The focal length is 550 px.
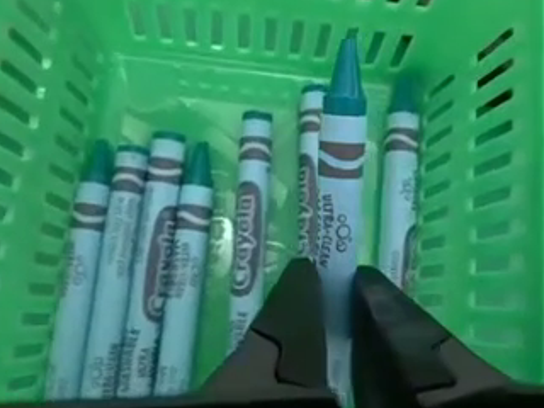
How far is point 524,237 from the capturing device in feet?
0.34

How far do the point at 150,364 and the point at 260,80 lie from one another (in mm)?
79

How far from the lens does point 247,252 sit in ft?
0.45

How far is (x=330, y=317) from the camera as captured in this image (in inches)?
3.63

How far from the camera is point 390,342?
7.2cm

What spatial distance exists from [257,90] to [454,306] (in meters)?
0.08

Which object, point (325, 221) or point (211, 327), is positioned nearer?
point (325, 221)

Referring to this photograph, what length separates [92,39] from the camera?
5.60 inches

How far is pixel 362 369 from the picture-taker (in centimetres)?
8.2

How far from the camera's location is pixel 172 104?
0.15 m

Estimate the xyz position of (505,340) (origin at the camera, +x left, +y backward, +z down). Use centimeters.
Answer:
(-4.5, -10.5, 2.6)

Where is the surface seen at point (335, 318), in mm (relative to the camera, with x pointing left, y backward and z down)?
(-11, -91, 19)

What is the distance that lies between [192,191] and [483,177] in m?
0.07

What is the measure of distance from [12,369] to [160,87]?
0.259 feet

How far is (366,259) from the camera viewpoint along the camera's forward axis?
0.15 m

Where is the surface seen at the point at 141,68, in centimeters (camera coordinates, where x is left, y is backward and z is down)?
(3.6, -15.2, -3.7)

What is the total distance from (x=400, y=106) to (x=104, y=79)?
0.08 metres

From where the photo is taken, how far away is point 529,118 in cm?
10.6

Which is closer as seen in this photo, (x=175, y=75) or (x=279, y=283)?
(x=279, y=283)

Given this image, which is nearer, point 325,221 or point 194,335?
point 325,221
